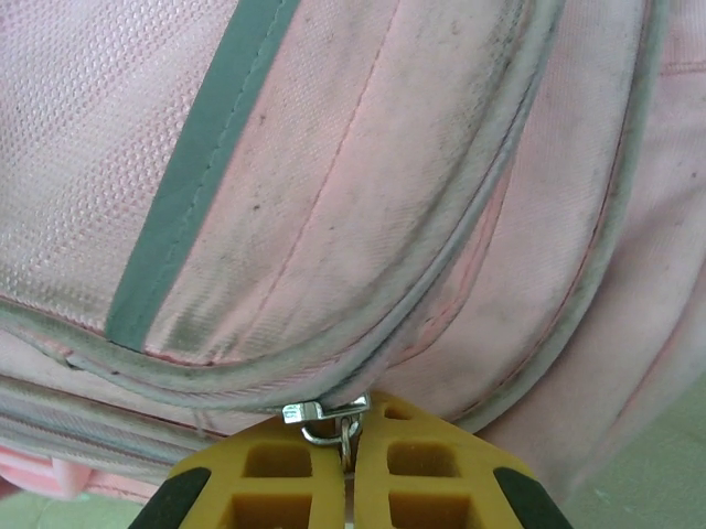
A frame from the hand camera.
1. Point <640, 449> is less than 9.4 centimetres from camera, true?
no
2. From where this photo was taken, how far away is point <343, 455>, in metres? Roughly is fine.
0.07 metres
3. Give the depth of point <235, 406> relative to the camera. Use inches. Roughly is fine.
3 inches
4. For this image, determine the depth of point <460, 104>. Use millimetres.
78 millimetres
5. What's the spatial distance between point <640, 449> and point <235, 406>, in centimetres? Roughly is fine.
15 centimetres
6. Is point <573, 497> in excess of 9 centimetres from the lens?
yes
